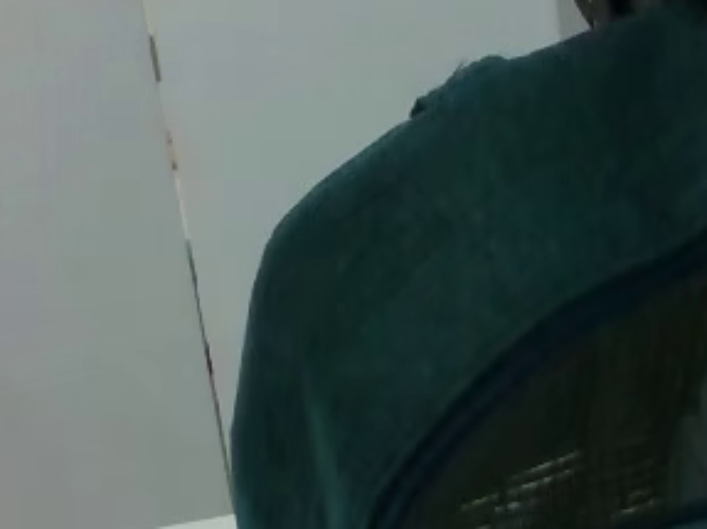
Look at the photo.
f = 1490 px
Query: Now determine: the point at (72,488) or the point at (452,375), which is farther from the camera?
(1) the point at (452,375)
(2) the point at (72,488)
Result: 2
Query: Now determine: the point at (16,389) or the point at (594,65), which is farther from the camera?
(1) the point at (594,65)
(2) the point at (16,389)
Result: 2
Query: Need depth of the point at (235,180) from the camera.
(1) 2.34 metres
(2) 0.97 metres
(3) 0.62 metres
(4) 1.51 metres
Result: 4
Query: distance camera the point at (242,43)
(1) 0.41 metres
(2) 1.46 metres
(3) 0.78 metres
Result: 2
